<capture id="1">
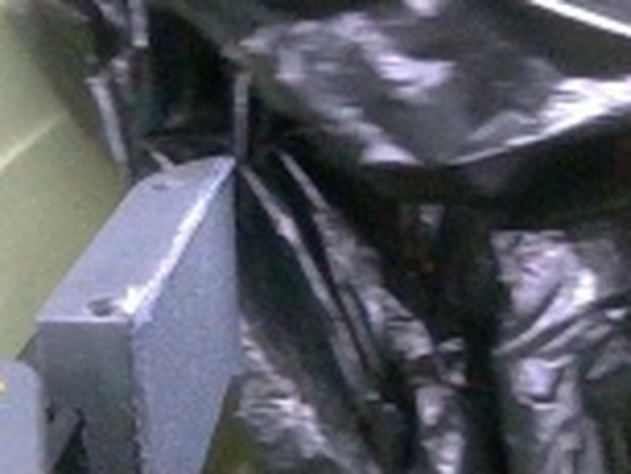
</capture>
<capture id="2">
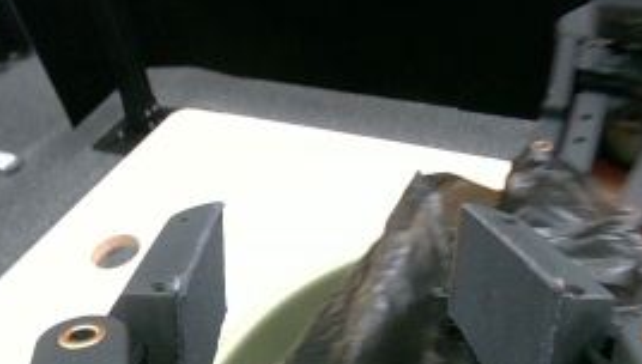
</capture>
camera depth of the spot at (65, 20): 146.6 cm
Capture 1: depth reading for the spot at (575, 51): 11.8 cm
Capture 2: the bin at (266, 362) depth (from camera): 20.2 cm
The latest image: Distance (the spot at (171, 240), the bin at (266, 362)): 13.1 cm
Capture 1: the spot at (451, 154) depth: 12.1 cm
